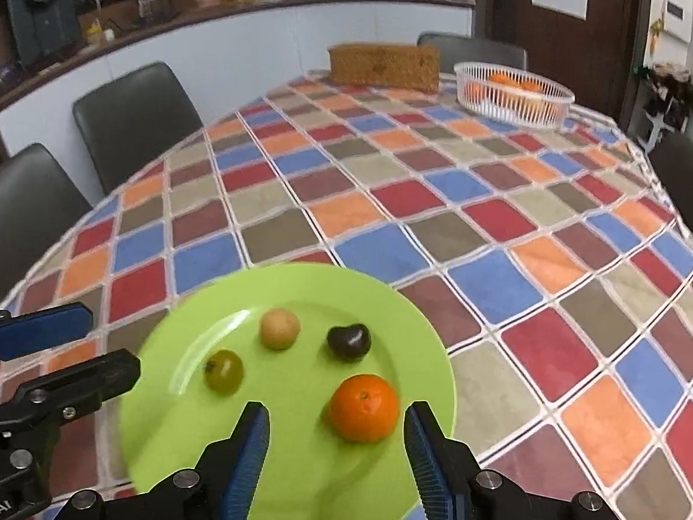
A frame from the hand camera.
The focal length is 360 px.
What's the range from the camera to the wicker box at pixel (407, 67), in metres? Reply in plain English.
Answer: The camera is separated from the wicker box at pixel (407, 67) by 0.659 m.
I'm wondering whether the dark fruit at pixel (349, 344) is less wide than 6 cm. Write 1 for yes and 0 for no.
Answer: 1
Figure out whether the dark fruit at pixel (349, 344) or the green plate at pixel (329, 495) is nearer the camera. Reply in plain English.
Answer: Between the green plate at pixel (329, 495) and the dark fruit at pixel (349, 344), the one closer to the camera is the green plate.
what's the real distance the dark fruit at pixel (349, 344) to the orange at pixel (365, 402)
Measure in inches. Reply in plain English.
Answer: Going straight from the dark fruit at pixel (349, 344) to the orange at pixel (365, 402) covers 2.0 in.
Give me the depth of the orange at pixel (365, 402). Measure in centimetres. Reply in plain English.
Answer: The orange at pixel (365, 402) sits 19.1 cm from the camera.
